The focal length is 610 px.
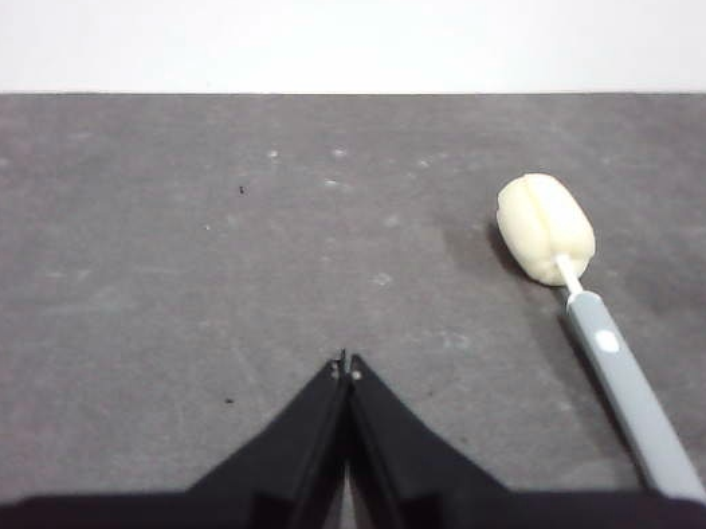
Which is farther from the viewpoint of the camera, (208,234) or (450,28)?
(450,28)

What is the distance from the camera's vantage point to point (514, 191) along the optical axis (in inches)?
16.37

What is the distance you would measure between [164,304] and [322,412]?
27.9cm

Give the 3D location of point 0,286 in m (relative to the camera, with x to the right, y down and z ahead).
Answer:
(-0.212, 0.013, 0.367)

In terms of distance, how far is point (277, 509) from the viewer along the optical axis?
0.221ft

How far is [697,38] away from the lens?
776mm

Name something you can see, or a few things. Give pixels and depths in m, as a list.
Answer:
- cup brush (576, 317): 0.341 m

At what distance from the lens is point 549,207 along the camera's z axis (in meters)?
0.390

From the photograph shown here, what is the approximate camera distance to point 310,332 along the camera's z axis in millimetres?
345

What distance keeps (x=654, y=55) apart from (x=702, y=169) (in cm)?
26.1

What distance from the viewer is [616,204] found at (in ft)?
1.701

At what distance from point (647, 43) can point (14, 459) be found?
2.662 feet

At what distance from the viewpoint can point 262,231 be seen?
1.459 ft

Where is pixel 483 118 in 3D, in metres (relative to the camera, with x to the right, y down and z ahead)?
(0.149, -0.166, 0.693)

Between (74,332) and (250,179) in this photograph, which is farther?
(250,179)

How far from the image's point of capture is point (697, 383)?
1.074 feet

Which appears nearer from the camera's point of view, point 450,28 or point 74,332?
point 74,332

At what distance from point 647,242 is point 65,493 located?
0.415 meters
